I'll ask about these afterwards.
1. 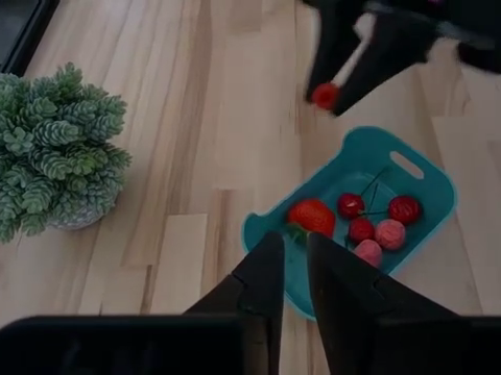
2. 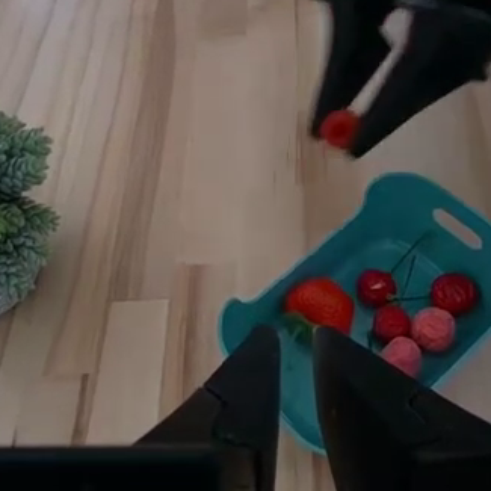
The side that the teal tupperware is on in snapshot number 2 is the right.
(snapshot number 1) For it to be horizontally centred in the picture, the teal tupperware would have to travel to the left.
